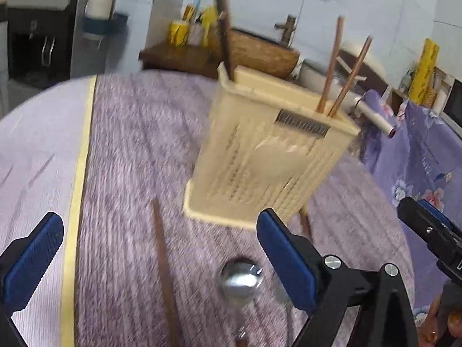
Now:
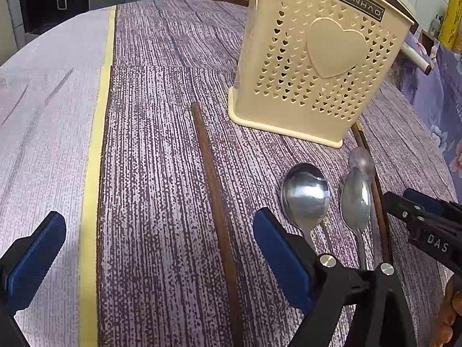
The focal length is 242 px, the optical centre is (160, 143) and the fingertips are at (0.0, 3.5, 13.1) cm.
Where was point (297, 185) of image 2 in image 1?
[233, 275]
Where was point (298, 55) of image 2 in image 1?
[244, 167]
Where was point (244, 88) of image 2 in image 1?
[196, 189]
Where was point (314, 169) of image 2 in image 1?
[250, 260]
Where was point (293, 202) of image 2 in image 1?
[228, 287]
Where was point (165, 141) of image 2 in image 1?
[128, 232]
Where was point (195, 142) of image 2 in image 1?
[152, 234]
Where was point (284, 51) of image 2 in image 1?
[233, 164]
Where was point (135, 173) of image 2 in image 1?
[104, 258]
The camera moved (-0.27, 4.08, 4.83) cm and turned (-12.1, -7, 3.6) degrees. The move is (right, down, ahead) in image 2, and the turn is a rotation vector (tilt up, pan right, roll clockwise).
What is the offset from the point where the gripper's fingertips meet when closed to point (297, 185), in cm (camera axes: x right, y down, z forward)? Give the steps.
Match in image 1: (233, 275)
Lens distortion: too large to triangulate
Estimated depth ≈ 14.9 cm
Right of the camera ≈ 9.7 cm
Down from the camera ≈ 2.9 cm
From the fingertips = (right, down, depth) − fingertips = (9.7, 2.9, 14.9) − (0.0, 3.5, 13.1) = (9.7, -0.6, 1.8) cm
Between the fingers? no
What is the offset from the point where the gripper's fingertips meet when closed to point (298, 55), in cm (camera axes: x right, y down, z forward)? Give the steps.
Match in image 1: (244, 167)
Lens distortion: too large to triangulate
Estimated depth ≈ 15.3 cm
Right of the camera ≈ 10.5 cm
Down from the camera ≈ -6.7 cm
From the fingertips = (right, down, depth) − fingertips = (10.5, -6.7, 15.3) − (0.0, 3.5, 13.1) = (10.5, -10.2, 2.2) cm
Between the fingers? no
